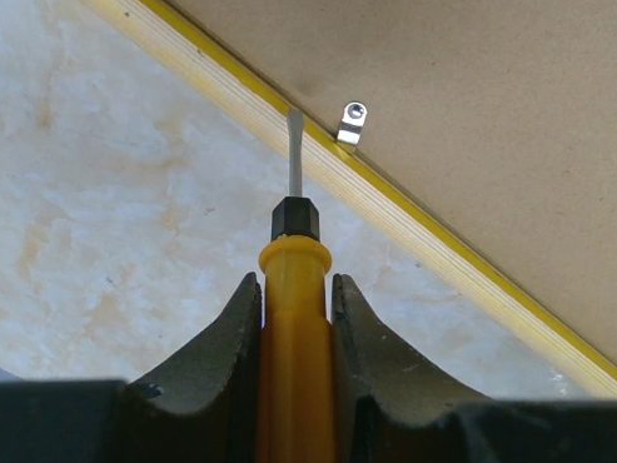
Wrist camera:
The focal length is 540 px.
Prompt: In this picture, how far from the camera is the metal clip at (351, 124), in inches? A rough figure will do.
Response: 8 in, roughly.

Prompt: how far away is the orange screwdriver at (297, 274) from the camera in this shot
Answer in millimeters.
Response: I'd estimate 130 mm.

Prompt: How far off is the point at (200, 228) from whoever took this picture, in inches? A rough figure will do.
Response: I'd say 10 in.

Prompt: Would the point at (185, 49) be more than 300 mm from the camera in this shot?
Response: Nope

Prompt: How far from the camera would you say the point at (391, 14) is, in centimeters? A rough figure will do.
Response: Close to 17 cm.

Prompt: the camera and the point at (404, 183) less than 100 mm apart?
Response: Nope

